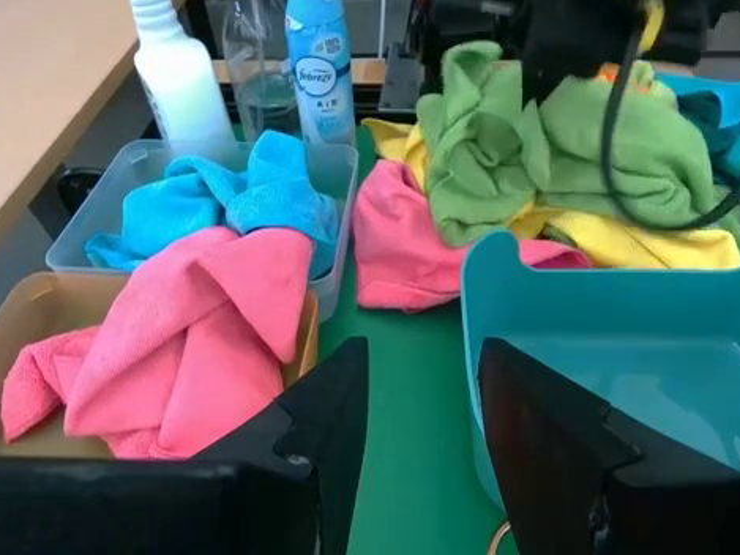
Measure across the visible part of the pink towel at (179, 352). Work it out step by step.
Physical size: about 21.1 cm
Edges: (67, 433), (310, 259)
Size in pixels = sqrt((310 - 67)^2 + (433 - 259)^2) = 299 px
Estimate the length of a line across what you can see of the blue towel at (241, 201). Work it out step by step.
Physical size: about 18.1 cm
Edges: (127, 197), (335, 206)
Size in pixels = sqrt((335 - 127)^2 + (206 - 197)^2) = 208 px
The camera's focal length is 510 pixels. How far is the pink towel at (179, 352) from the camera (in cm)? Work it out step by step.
Depth = focal length * physical size / size in pixels = 510 * 21.1 / 299 = 36.0 cm
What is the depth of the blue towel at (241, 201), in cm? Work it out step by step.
Depth = focal length * physical size / size in pixels = 510 * 18.1 / 208 = 44.4 cm
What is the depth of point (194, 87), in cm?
53.0
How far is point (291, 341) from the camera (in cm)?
38.2
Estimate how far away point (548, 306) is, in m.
0.41
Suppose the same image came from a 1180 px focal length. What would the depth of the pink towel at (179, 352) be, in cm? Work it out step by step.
Depth = focal length * physical size / size in pixels = 1180 * 21.1 / 299 = 83.3 cm
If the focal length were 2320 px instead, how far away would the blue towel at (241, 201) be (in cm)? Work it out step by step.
Depth = focal length * physical size / size in pixels = 2320 * 18.1 / 208 = 201.9 cm
